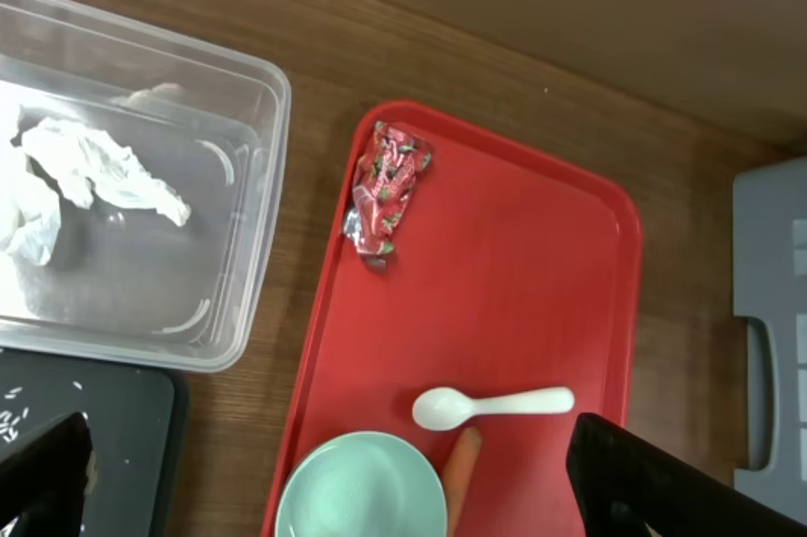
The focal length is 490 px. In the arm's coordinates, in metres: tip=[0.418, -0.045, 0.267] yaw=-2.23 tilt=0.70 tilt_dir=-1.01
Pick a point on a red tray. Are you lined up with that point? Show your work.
Red tray: at (493, 316)
Spot straight below the gripper: (226, 380)
Error right in the picture ≈ 0.224 m
Error up in the picture ≈ 0.054 m
Picture right, in the arm's axes = (cos(yaw), sin(yaw)) = (cos(-2.23), sin(-2.23)) = (-0.612, -0.790)
Picture up, in the arm's axes = (-sin(yaw), cos(yaw)) = (0.790, -0.612)
Move = error right · picture right + error up · picture up = 0.224 · (-0.612, -0.790) + 0.054 · (0.790, -0.612) = (-0.094, -0.210) m
New position = tip + move = (0.418, -0.045) + (-0.094, -0.210) = (0.324, -0.255) m
Length of the move = √((-0.094)² + (-0.210)²) = 0.230 m
Lined up (within 0.02 m)? 0.230 ≥ 0.02, so no
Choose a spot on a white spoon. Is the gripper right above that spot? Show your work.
White spoon: at (443, 410)
Spot straight below the gripper: (226, 380)
Error right in the picture ≈ 0.166 m
Error up in the picture ≈ -0.023 m
Picture right, in the arm's axes = (cos(yaw), sin(yaw)) = (cos(-2.23), sin(-2.23)) = (-0.612, -0.790)
Picture up, in the arm's axes = (-sin(yaw), cos(yaw)) = (0.790, -0.612)
Move = error right · picture right + error up · picture up = 0.166 · (-0.612, -0.790) + (-0.023) · (0.790, -0.612) = (-0.120, -0.117) m
New position = tip + move = (0.418, -0.045) + (-0.120, -0.117) = (0.298, -0.162) m
Length of the move = √((-0.120)² + (-0.117)²) = 0.168 m
Lined up (within 0.02 m)? 0.168 ≥ 0.02, so no
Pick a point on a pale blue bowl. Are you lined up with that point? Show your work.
Pale blue bowl: at (361, 492)
Spot straight below the gripper: (226, 380)
Error right in the picture ≈ 0.098 m
Error up in the picture ≈ -0.079 m
Picture right, in the arm's axes = (cos(yaw), sin(yaw)) = (cos(-2.23), sin(-2.23)) = (-0.612, -0.790)
Picture up, in the arm's axes = (-sin(yaw), cos(yaw)) = (0.790, -0.612)
Move = error right · picture right + error up · picture up = 0.098 · (-0.612, -0.790) + (-0.079) · (0.790, -0.612) = (-0.122, -0.029) m
New position = tip + move = (0.418, -0.045) + (-0.122, -0.029) = (0.296, -0.074) m
Length of the move = √((-0.122)² + (-0.029)²) = 0.125 m
Lined up (within 0.02 m)? 0.125 ≥ 0.02, so no
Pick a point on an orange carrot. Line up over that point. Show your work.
Orange carrot: at (457, 474)
Spot straight below the gripper: (226, 380)
Error right in the picture ≈ 0.173 m
Error up in the picture ≈ -0.070 m
Picture right, in the arm's axes = (cos(yaw), sin(yaw)) = (cos(-2.23), sin(-2.23)) = (-0.612, -0.790)
Picture up, in the arm's axes = (-sin(yaw), cos(yaw)) = (0.790, -0.612)
Move = error right · picture right + error up · picture up = 0.173 · (-0.612, -0.790) + (-0.070) · (0.790, -0.612) = (-0.161, -0.094) m
New position = tip + move = (0.418, -0.045) + (-0.161, -0.094) = (0.257, -0.139) m
Length of the move = √((-0.161)² + (-0.094)²) = 0.186 m
Lined up to begin with (within 0.02 m)? 0.186 ≥ 0.02, so no
